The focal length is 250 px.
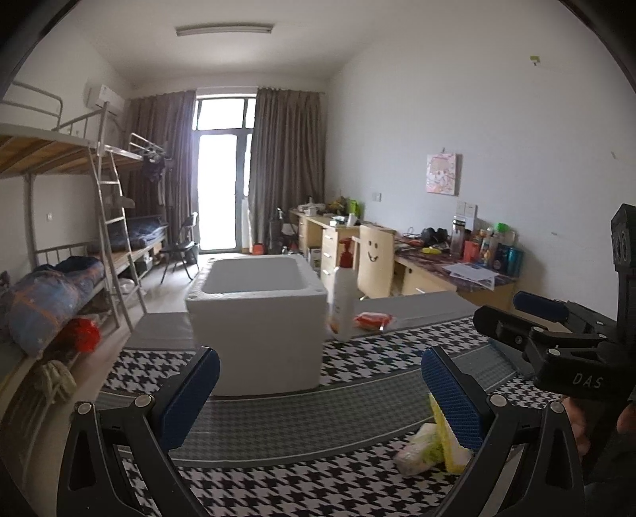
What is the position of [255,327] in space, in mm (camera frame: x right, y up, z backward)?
(-76, -59, -281)

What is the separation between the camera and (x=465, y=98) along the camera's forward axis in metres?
1.085

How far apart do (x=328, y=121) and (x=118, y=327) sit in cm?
391.0

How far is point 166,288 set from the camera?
2356 mm

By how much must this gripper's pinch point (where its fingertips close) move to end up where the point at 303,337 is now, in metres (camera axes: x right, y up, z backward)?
(-0.020, -0.041, -0.173)

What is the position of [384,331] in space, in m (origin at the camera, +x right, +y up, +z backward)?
(0.141, -0.117, -0.509)

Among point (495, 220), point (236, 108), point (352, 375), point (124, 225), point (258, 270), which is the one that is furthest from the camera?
point (236, 108)

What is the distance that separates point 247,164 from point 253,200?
2.054ft

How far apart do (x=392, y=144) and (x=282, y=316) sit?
2.232 meters

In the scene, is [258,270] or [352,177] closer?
[258,270]

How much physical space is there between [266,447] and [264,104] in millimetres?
4098

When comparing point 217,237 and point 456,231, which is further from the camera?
point 217,237

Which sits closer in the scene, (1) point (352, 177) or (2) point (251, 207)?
(1) point (352, 177)

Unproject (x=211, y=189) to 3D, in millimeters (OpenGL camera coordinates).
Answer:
(-1694, 1382, -3409)

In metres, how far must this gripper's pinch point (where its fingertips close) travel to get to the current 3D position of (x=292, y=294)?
0.157

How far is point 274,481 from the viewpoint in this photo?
0.634 ft

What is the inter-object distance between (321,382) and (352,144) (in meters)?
2.994

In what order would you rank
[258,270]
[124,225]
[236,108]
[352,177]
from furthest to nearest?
[236,108]
[352,177]
[124,225]
[258,270]

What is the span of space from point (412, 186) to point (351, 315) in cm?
172.5

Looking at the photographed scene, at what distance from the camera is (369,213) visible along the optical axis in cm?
251.9

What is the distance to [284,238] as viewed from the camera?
329.9cm

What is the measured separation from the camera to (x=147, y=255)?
8.364 feet

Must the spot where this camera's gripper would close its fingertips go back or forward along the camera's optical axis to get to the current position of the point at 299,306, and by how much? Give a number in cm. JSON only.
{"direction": "forward", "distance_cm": 15.6}

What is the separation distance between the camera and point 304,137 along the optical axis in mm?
3431

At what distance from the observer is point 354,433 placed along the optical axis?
0.267 m

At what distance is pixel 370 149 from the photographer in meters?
2.346

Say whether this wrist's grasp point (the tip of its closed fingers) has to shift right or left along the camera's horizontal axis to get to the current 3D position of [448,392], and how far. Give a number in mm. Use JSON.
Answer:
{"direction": "right", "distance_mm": 52}
